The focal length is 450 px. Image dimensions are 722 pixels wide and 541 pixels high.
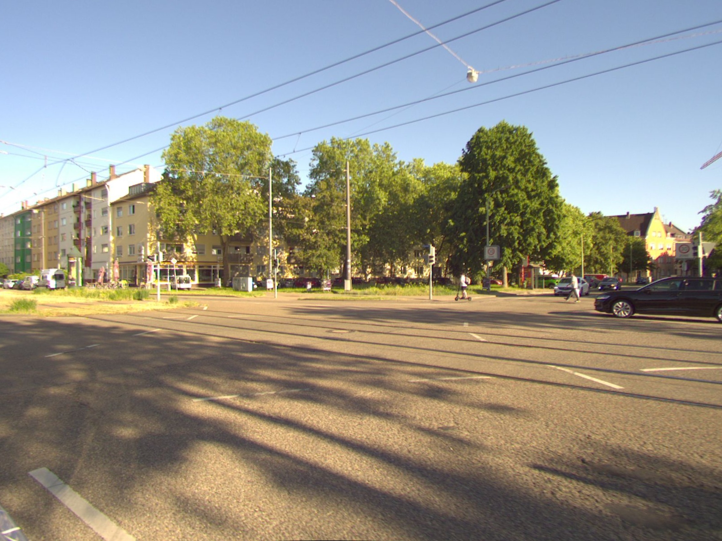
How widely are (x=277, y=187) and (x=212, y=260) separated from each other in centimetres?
1689

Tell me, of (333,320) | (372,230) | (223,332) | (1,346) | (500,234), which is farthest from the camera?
(372,230)

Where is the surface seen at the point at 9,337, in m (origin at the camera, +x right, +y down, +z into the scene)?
(-8.64, 1.60, 10.52)

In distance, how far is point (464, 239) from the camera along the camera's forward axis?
44256 millimetres

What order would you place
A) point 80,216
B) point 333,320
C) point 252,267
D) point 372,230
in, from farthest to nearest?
point 80,216 > point 252,267 > point 372,230 > point 333,320

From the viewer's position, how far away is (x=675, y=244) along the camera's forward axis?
3053 cm

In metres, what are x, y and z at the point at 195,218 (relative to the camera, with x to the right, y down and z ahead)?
(-20.06, -6.16, 53.33)

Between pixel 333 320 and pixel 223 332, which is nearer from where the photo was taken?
pixel 223 332

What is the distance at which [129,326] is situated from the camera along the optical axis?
13125 millimetres

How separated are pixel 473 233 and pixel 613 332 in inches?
1332

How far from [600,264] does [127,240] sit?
250 ft

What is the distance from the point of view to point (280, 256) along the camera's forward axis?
70378 mm

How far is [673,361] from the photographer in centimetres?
746

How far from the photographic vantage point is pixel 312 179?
178ft

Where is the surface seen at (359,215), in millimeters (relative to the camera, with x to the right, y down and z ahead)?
(-198, -6897, 57863)

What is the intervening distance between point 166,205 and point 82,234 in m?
29.0

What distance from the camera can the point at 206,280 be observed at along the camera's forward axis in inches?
2698

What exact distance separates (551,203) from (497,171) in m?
5.82

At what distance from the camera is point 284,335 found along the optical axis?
36.1 ft

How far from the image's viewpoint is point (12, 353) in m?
8.20

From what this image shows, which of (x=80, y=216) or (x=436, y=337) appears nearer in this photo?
(x=436, y=337)

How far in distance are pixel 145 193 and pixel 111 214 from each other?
803cm

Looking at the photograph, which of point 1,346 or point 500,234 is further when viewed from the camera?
point 500,234
